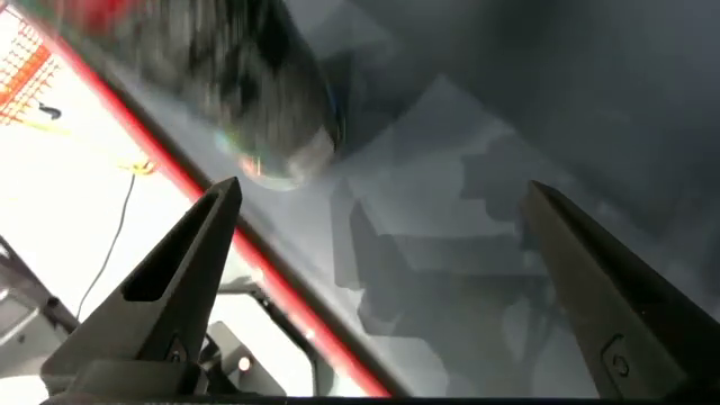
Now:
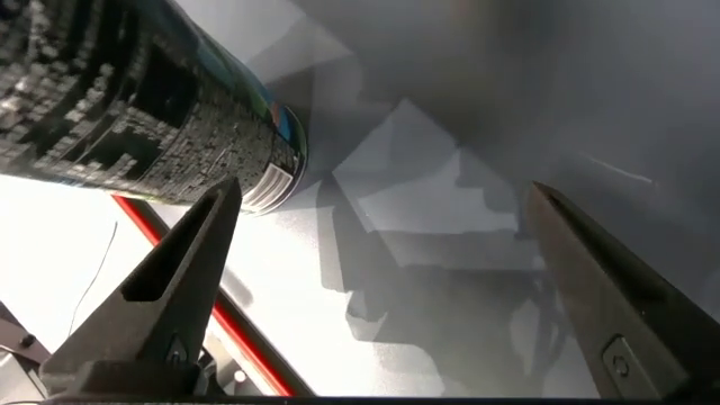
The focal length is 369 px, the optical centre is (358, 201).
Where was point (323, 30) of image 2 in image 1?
[360, 18]
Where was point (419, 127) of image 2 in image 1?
[447, 103]
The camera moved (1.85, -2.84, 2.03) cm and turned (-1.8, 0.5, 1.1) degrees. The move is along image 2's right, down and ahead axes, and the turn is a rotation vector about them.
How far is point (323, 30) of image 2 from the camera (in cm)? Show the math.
Same point in image 1: (360, 18)
Lens distortion: small
Without the rotation = (360, 18) rotated by (1.8, -0.5, -1.1) degrees = (353, 3)
Parallax in x = 353 - 323 = 30 px
Pixels from centre = 353 - 358 = -5 px
Depth = (focal length · move right - pixels from centre · move ahead) / parallax = (369 · 1.85 - (-5) · 2.03) / 30 = (682.65 - (-10.15)) / 30 = 692.8 / 30 = 23.1 cm
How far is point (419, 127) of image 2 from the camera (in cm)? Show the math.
Same point in image 1: (447, 103)
Lens distortion: small
Without the rotation = (447, 103) rotated by (1.8, -0.5, -1.1) degrees = (442, 89)
Parallax in y = 89 - 127 = -38 px
Pixels from centre = 89 - 201 = -112 px
Depth = (focal length · move down - pixels from centre · move ahead) / parallax = (369 · (-2.84) - (-112) · 2.03) / (-38) = (-1047.96 - (-227.36)) / (-38) = -820.6 / (-38) = 21.6 cm
